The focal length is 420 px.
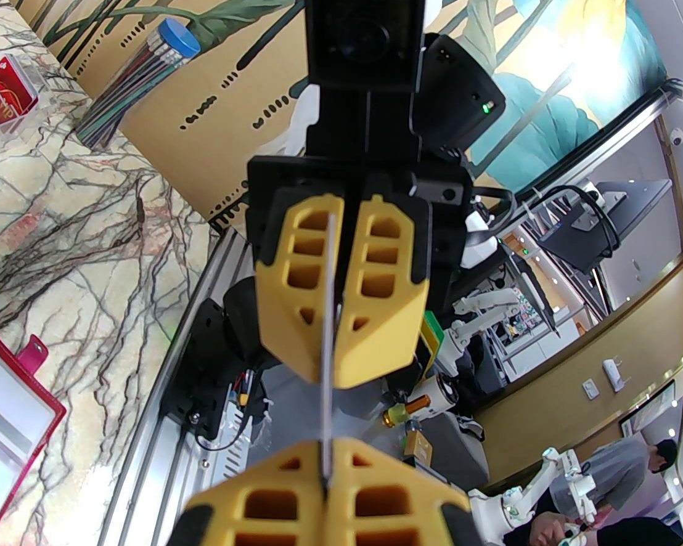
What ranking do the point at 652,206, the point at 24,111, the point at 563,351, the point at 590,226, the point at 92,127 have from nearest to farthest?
the point at 24,111, the point at 92,127, the point at 652,206, the point at 590,226, the point at 563,351

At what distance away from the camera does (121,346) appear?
0.368m

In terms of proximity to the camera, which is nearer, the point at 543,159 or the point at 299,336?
the point at 299,336

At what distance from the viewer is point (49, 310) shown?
30.9 centimetres

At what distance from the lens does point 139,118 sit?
1.974 ft

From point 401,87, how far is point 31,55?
2.096ft

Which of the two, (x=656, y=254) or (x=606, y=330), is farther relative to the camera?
(x=656, y=254)

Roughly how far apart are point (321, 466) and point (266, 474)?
0.011m

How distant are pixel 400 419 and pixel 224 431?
1.460ft

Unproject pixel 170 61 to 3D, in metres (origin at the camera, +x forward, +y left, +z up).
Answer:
(0.424, 0.209, 0.259)

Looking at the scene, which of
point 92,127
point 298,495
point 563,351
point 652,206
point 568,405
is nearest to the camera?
point 298,495

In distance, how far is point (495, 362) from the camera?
3.296m

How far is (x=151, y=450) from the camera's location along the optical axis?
1.074 ft

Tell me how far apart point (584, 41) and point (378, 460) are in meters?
0.789

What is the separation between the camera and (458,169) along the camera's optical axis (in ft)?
0.567

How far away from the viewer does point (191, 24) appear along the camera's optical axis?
21.02 inches

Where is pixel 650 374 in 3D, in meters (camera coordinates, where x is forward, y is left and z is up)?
(2.239, -2.258, -0.774)

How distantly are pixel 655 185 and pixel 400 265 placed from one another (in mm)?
682

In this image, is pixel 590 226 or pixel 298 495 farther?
pixel 590 226

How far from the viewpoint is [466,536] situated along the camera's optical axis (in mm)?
52

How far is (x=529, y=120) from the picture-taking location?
63.4cm

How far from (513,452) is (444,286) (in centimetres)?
310.3

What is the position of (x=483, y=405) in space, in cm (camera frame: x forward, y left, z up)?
(311.6, -117.4, -110.0)
